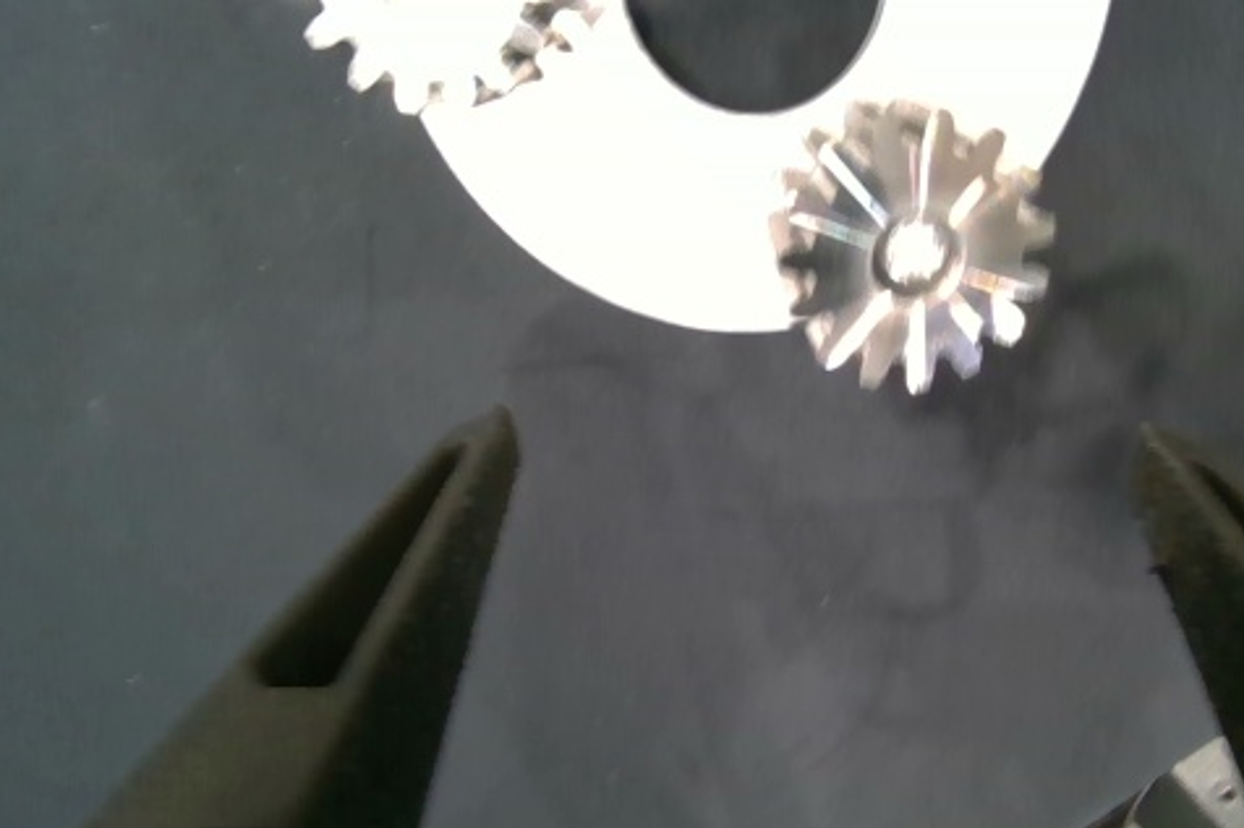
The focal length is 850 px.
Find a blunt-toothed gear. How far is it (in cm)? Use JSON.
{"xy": [905, 225], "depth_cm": 15.5}
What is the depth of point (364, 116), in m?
0.172
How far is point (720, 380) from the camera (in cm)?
20.4
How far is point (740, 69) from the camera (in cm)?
17.2
